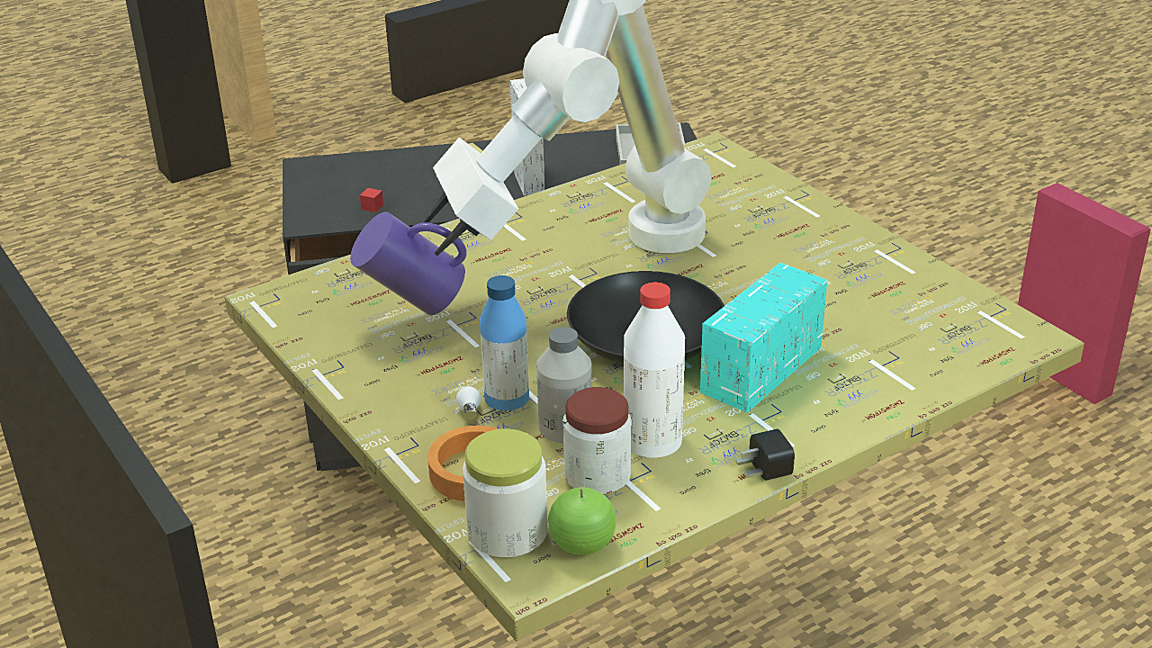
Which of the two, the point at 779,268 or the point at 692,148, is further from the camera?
the point at 692,148

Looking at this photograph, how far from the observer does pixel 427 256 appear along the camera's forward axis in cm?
169.3

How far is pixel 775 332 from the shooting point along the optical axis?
1594 mm

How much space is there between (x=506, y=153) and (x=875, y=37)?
3.048m

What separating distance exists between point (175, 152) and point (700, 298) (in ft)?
7.576

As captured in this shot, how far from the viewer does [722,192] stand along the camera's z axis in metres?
2.032

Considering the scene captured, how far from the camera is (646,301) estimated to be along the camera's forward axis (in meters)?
1.459

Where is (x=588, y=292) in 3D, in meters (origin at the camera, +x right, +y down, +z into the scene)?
(0.015, -0.037, 1.751)

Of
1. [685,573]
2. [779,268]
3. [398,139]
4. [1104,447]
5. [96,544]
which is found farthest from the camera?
[398,139]

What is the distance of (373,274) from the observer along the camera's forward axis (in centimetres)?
168.2

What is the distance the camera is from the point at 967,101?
160.32 inches

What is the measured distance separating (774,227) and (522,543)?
71.4 cm

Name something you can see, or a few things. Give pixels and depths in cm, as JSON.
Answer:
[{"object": "bottle", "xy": [560, 380], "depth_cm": 152.2}, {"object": "mug", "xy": [409, 262], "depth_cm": 167.9}]

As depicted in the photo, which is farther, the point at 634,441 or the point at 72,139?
the point at 72,139

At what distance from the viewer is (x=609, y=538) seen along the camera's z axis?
140.5 centimetres

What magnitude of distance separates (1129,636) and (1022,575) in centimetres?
20.0

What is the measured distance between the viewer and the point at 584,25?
163.7cm

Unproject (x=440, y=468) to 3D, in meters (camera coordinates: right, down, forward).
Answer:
(-0.139, 0.148, 1.498)
